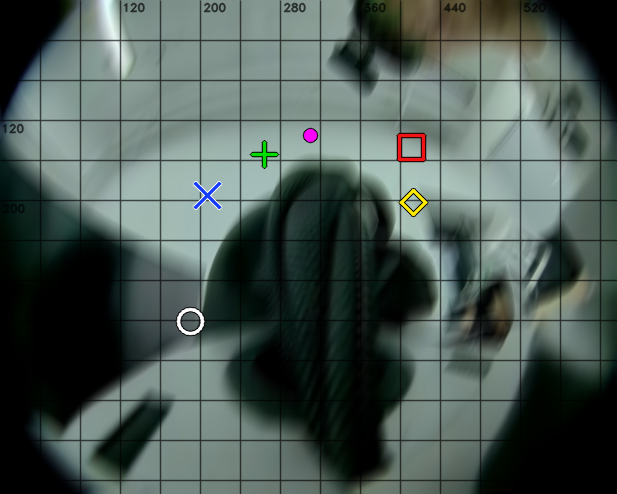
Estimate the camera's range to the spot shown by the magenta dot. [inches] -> 40.9 inches
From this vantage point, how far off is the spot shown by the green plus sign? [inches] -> 36.1 inches
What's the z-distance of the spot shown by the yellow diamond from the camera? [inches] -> 29.7 inches
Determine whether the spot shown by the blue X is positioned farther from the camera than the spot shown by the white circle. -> yes
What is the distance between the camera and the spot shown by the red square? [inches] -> 43.5 inches
